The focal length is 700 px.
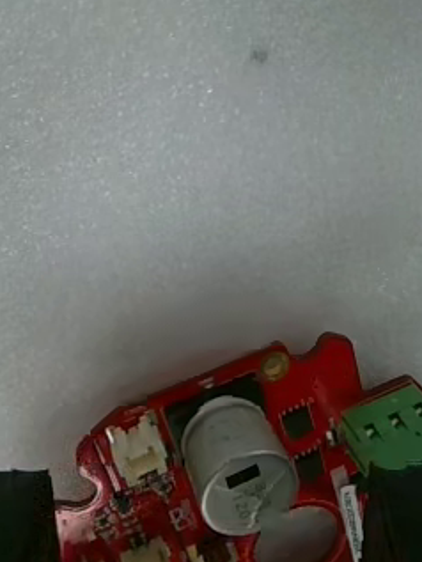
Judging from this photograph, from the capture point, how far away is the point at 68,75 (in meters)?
0.105

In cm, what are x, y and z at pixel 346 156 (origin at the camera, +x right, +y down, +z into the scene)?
(2.3, -2.1, 11.7)

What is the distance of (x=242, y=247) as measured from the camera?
4.84 inches

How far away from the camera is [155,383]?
0.134 meters

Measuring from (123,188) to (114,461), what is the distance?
4.6 centimetres

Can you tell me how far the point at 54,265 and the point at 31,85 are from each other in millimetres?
31

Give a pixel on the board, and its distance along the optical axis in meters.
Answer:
(233,532), 0.116 meters

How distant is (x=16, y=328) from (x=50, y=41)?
51 millimetres

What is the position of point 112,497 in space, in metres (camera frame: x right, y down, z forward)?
(-0.017, 0.037, 0.128)

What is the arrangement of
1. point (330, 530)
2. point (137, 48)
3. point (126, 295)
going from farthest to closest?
1. point (330, 530)
2. point (126, 295)
3. point (137, 48)

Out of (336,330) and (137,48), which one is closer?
(137,48)

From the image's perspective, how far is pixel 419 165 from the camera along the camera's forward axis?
12.0cm

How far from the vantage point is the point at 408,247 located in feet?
0.418

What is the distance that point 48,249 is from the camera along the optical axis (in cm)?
11.8

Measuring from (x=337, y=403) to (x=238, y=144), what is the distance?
0.173 ft

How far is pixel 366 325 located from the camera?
134mm

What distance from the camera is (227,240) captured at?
0.122 m

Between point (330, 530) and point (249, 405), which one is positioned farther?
point (330, 530)
